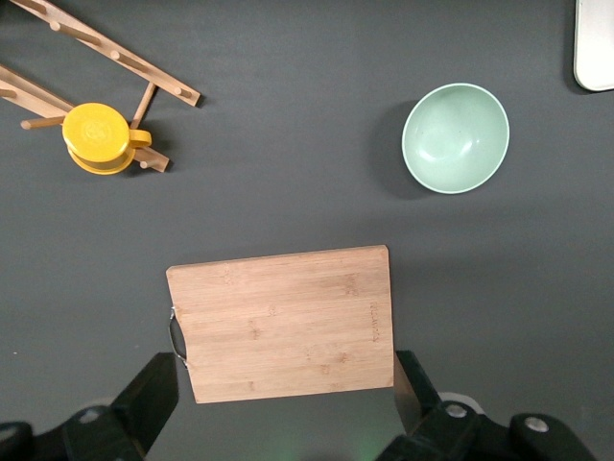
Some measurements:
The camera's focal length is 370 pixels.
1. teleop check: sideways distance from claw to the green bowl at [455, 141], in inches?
Right 8.2 in
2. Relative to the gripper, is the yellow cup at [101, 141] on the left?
Yes
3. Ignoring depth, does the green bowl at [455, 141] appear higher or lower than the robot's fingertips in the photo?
Higher
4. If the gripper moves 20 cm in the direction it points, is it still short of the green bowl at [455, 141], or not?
Yes
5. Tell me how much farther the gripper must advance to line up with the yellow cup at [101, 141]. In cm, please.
26.3 cm
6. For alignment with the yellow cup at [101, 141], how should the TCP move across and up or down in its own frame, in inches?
Left 8.8 in, then up 5.7 in
